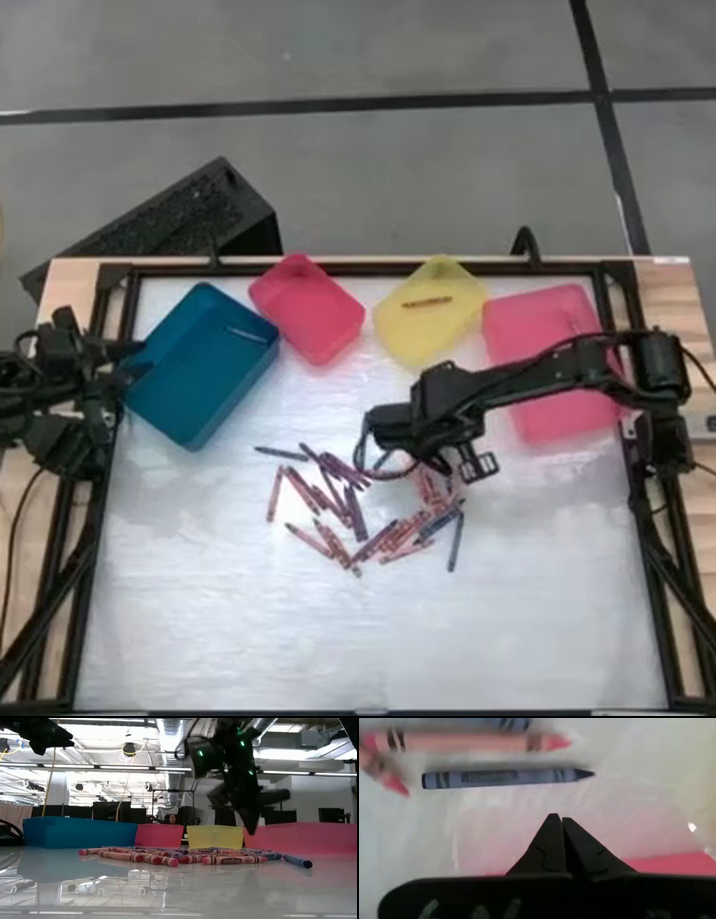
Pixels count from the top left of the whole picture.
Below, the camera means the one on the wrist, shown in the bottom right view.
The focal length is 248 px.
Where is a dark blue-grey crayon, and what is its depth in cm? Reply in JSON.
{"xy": [505, 777], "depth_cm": 11.5}
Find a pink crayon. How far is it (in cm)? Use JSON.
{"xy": [465, 741], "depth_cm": 10.0}
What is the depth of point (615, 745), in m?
0.122
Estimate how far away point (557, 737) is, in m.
0.112
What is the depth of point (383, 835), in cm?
11.8
